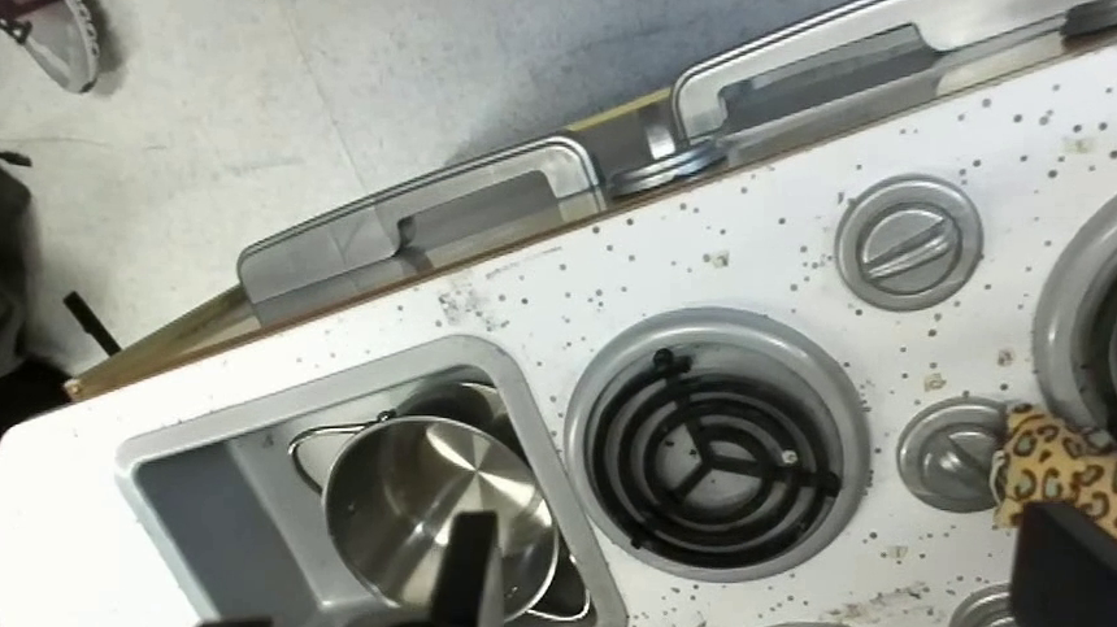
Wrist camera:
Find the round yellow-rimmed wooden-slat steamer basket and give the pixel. not visible
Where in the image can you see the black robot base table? can't see any black robot base table
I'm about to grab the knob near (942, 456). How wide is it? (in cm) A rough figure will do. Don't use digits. four centimetres
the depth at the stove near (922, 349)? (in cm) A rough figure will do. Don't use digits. thirty-eight centimetres
